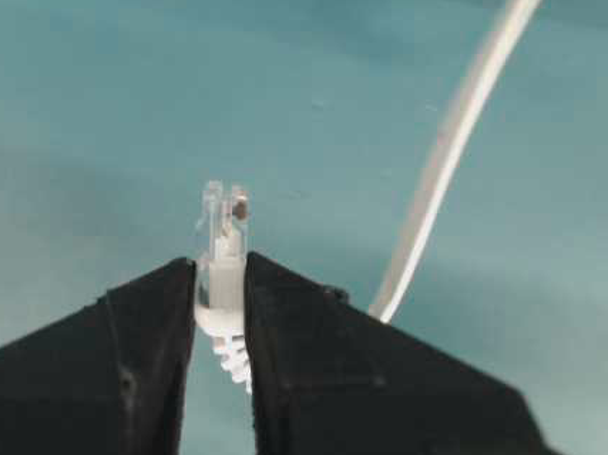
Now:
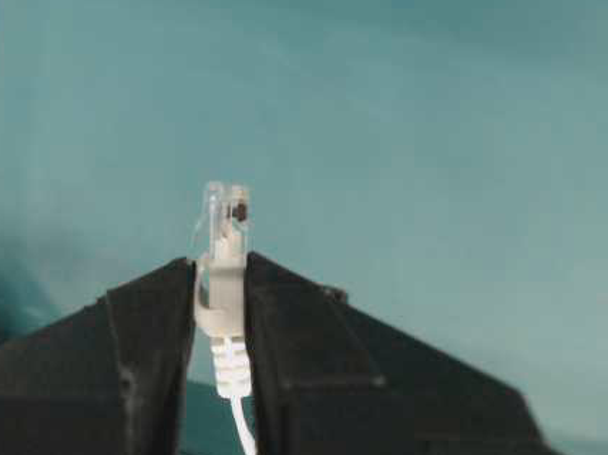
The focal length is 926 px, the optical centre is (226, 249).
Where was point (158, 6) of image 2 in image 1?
out of view
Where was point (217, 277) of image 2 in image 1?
moved
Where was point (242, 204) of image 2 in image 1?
moved
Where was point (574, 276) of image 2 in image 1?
out of view
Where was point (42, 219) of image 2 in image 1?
out of view
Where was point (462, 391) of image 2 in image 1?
on the gripper
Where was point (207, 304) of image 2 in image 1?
moved
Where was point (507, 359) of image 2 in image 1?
out of view
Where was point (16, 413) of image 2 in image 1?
on the gripper
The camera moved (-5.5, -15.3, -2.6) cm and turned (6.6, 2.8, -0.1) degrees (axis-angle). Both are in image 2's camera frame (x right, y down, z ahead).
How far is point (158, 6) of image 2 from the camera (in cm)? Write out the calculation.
In image 1: out of view, so can't triangulate
Depth by eye ~ 22.9 cm
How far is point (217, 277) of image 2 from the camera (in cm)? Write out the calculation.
In image 1: it moved, so can't triangulate
Depth by eye ~ 15.7 cm
